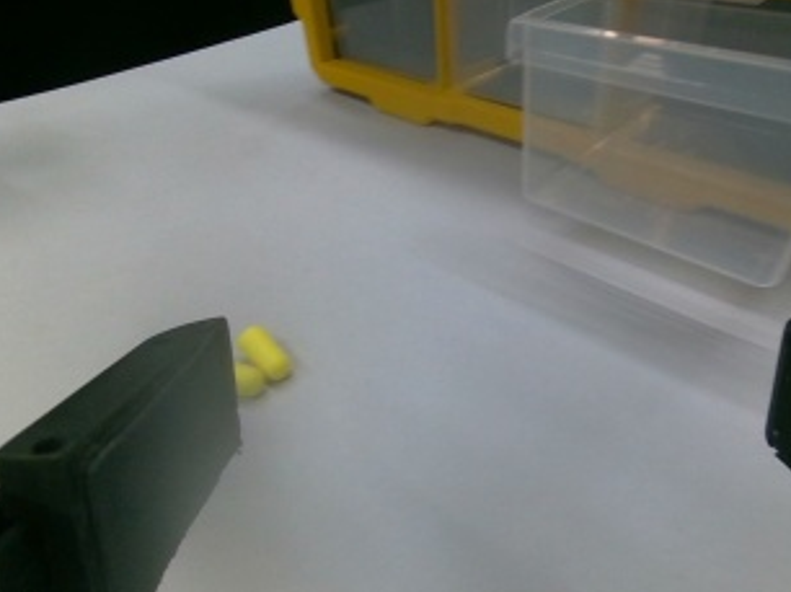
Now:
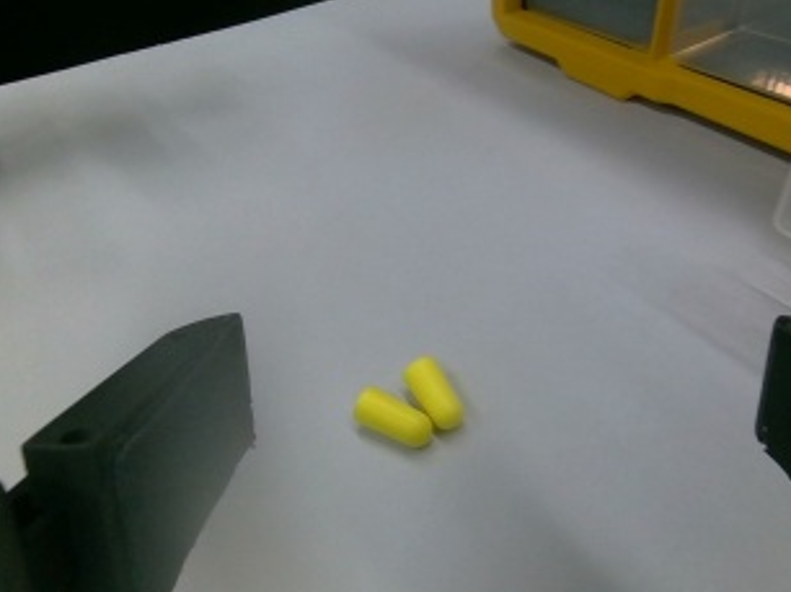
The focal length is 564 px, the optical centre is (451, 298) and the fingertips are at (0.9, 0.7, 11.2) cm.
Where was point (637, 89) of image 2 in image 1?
[434, 115]
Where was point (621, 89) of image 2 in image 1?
[422, 116]
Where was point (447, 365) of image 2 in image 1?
[278, 335]
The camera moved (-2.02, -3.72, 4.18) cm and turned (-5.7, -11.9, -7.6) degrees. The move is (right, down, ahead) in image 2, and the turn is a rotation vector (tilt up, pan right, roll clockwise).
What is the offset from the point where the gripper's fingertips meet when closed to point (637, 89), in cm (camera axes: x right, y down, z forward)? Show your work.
Same point in image 1: (434, 115)
Lens distortion: small
Without the rotation = (434, 115) rotated by (5.7, 11.9, 7.6) degrees = (584, 54)
Shift in x = 584 - 637 = -53 px
Pixels from centre = 584 - 451 = 133 px
Depth = (focal length * move right - pixels from centre * move ahead) / shift = (564 * (-2.02) - 133 * 4.18) / (-53) = (-1139.28 - 555.94) / (-53) = -1695.22 / (-53) = 32.0 cm
Right of the camera = (x - centre x) * depth / focal length = (637 - 451) * 32.0 / 564 = 10.6 cm
Down from the camera = (y - centre y) * depth / focal length = (89 - 298) * 32.0 / 564 = -11.9 cm
Offset = (right, down, depth) - fingertips = (10.6, -11.9, 32.0) - (0.9, 0.7, 11.2) = (9.7, -12.6, 20.8) cm
Would the fingertips close on that exact spot? no
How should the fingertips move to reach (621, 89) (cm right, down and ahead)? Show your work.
Same point in image 1: (422, 116)
Lens distortion: small
Without the rotation = (422, 116) rotated by (5.7, 11.9, 7.6) degrees = (571, 54)
Shift in x = 571 - 621 = -50 px
Pixels from centre = 571 - 451 = 120 px
Depth = (focal length * move right - pixels from centre * move ahead) / shift = (564 * (-2.02) - 120 * 4.18) / (-50) = (-1139.28 - 501.6) / (-50) = -1640.88 / (-50) = 32.8 cm
Right of the camera: about 10.0 cm
Down from the camera: about -12.3 cm
Offset = (right, down, depth) - fingertips = (10.0, -12.3, 32.8) - (0.9, 0.7, 11.2) = (9.1, -13.0, 21.6) cm
Would the fingertips close on that exact spot? no
